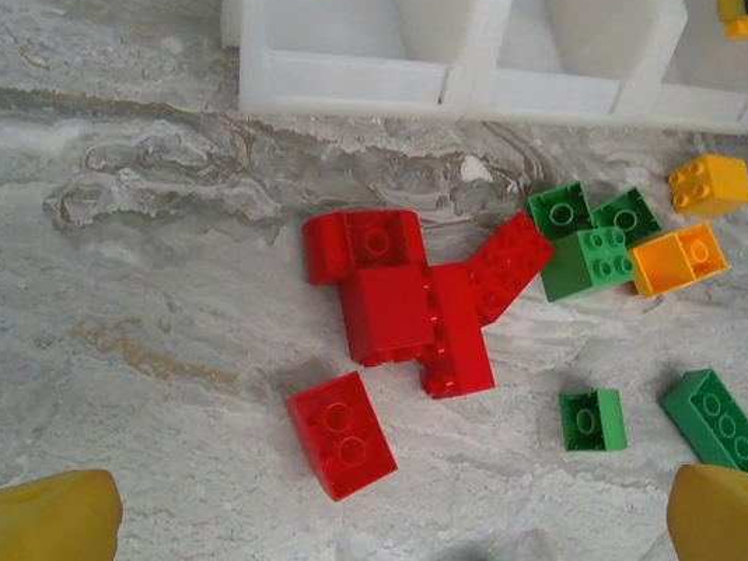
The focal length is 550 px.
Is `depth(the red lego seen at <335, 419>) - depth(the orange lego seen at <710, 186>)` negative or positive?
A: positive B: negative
B
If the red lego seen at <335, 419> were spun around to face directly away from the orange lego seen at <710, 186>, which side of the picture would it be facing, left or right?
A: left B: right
A
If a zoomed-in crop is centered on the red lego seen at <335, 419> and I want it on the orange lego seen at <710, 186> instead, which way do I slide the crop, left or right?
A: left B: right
B
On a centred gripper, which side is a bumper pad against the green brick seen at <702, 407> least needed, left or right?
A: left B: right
A
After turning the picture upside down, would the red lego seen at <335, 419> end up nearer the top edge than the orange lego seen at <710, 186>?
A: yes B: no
A
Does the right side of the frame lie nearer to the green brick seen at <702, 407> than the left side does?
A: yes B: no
A
